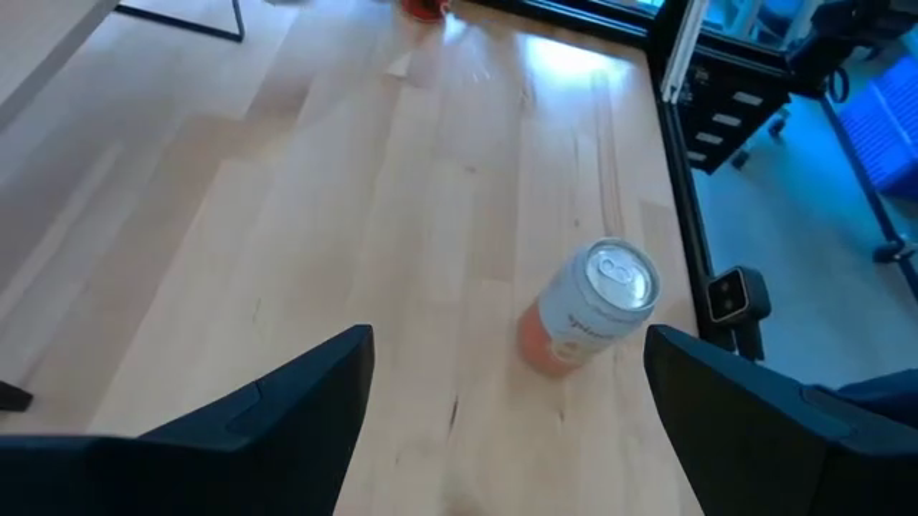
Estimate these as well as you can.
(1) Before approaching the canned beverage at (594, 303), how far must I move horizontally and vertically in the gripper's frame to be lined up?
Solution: It's 2.9 in to the right and 2.7 in down in the gripper's frame.
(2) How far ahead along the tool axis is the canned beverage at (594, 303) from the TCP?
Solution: Estimated 6.8 in.
